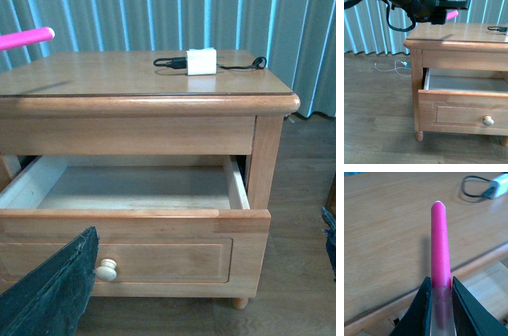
The distance from the camera to the drawer seen at (111,235) is 32 centimeters.
Between the point at (193,145) and the point at (318,19), the one lying at greater depth is the point at (318,19).
Taking depth into account, the point at (193,145) and the drawer seen at (111,235) are 17 centimeters apart.
The distance from the camera to the point at (260,175) exceeds that to the point at (40,251) by 7 centimeters.
Relative to the camera, the point at (137,216) sits at a depth of 31 centimeters.
Of the point at (222,148) and the point at (5,18), the camera is farther from the point at (5,18).
The segment joining the point at (137,216) and the point at (260,175) has a length of 21 centimeters.
